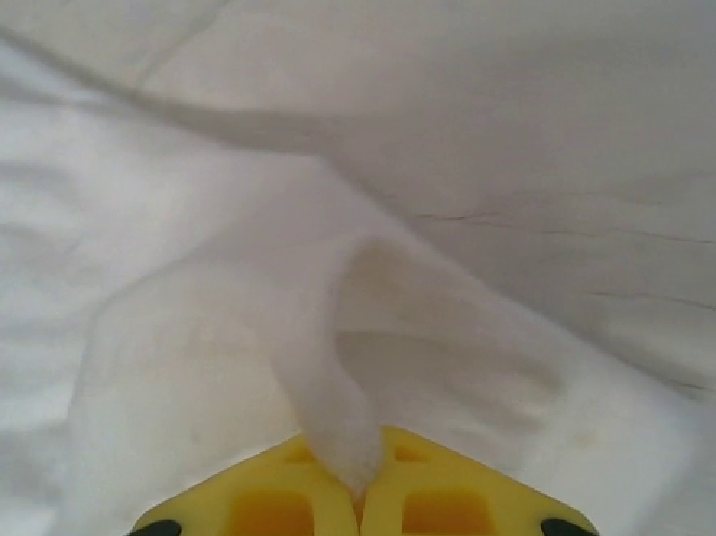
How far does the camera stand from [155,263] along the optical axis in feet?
0.569

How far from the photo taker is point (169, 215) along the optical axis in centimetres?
17.3

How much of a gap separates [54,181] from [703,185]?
189 millimetres

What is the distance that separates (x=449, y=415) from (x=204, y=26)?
0.137 meters

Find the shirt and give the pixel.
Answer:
(327,373)

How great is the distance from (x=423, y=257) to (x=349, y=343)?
3.2cm

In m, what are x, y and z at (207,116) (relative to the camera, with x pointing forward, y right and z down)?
(0.174, -0.047, -0.047)

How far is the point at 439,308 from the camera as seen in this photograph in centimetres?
15.6

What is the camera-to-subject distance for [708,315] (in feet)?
0.469

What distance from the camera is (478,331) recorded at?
0.504 ft

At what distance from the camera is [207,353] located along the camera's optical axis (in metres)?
0.159

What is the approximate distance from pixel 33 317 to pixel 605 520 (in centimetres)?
17.9

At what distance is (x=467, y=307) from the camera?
0.507 feet

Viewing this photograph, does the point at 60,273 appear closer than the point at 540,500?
No

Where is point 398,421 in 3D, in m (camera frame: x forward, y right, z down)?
(0.160, 0.011, 0.042)

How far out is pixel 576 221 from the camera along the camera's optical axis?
14.9 cm

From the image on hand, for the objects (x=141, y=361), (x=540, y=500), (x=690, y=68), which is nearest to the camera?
(x=540, y=500)
